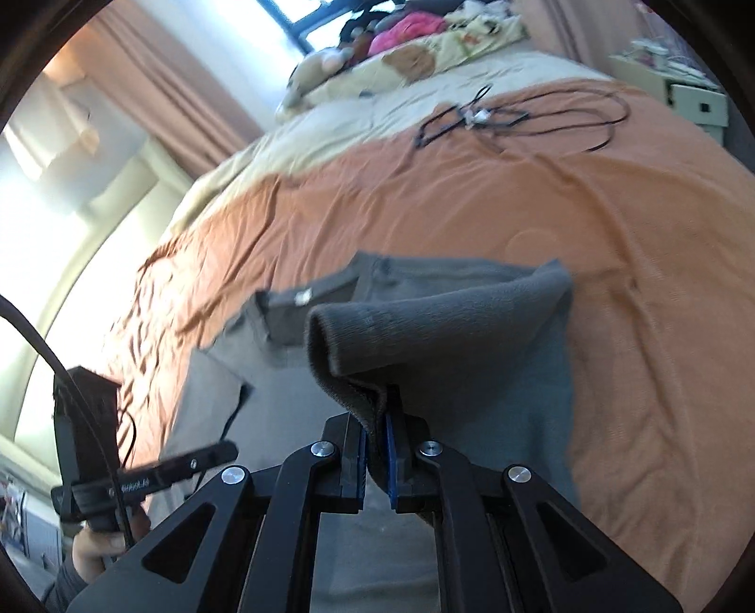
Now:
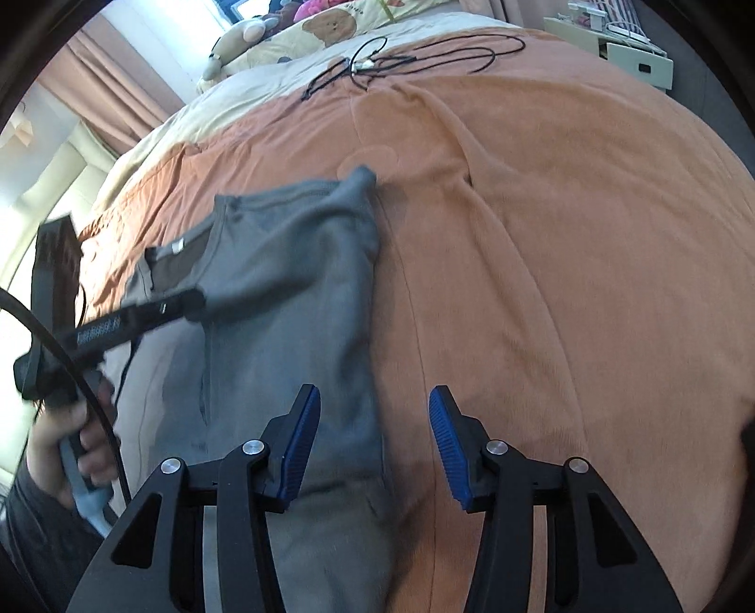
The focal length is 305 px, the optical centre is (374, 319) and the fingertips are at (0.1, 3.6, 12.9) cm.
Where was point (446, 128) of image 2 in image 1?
[608, 222]
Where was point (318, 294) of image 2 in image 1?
[515, 385]
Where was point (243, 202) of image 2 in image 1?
[394, 265]
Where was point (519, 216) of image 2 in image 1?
[669, 325]
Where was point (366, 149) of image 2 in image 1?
[529, 232]
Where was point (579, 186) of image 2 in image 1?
[702, 289]
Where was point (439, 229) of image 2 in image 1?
[609, 332]
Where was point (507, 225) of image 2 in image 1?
[662, 335]
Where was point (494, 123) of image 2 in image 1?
[642, 220]
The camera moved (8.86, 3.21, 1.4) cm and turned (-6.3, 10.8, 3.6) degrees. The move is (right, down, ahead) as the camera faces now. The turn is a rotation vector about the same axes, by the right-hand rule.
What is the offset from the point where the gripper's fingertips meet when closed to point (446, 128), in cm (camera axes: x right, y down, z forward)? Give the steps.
Same point in image 1: (608, 222)
Lens distortion: too large to triangulate
Depth ~ 19.2 cm
Right of the camera ~ 5.4 cm
Down from the camera ~ -14.5 cm
Offset = (right, down, depth) - fingertips = (5.4, -14.5, 19.2) - (0.1, 3.6, 12.9) = (5.3, -18.1, 6.3) cm
Between the fingers? no
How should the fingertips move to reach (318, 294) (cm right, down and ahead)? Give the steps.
Same point in image 1: (515, 385)
Lens distortion: too large to triangulate
Depth ~ 17.3 cm
Right of the camera = (x - centre x) * depth / focal length = (318 - 374) * 17.3 / 305 = -3.2 cm
Down from the camera = (y - centre y) * depth / focal length = (294 - 319) * 17.3 / 305 = -1.4 cm
Offset = (right, down, depth) - fingertips = (-3.2, -1.4, 17.3) - (0.1, 3.6, 12.9) = (-3.3, -5.0, 4.4) cm
Between the fingers? no
